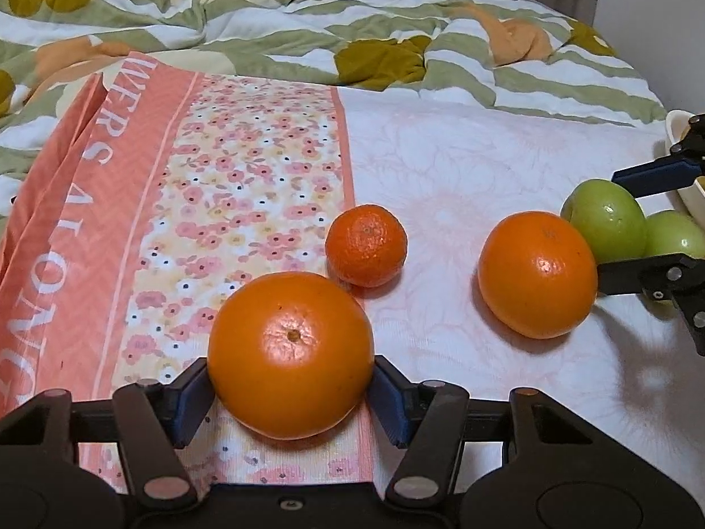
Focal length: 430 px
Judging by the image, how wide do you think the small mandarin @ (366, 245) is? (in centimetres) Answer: about 3.6 cm
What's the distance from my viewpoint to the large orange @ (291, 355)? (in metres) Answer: about 0.122 m
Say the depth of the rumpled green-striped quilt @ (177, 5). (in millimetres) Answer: about 728 mm
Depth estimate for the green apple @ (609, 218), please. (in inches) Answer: about 6.3 in
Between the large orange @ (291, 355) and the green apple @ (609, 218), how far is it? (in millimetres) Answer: about 166 mm
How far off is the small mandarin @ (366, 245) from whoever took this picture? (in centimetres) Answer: about 17.4 cm
